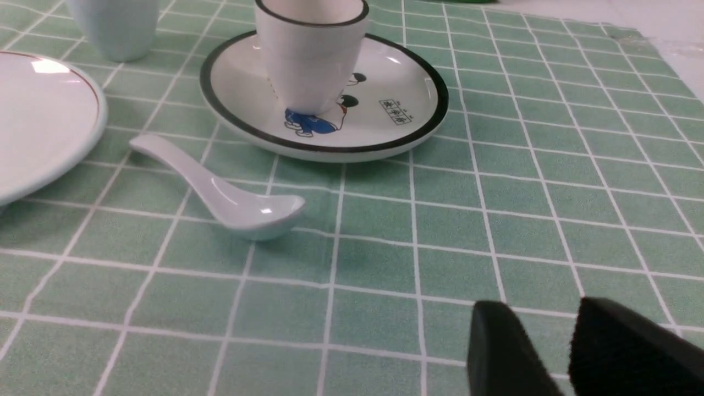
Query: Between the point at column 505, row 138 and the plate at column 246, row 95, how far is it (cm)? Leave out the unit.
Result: 21.3
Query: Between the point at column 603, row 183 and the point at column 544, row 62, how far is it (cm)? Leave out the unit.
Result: 19.3
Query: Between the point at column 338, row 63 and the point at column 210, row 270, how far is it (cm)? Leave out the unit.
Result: 16.8
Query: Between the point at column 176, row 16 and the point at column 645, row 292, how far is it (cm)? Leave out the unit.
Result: 46.9
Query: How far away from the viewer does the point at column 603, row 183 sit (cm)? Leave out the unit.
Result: 38.5
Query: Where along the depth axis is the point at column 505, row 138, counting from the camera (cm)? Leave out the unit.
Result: 41.3
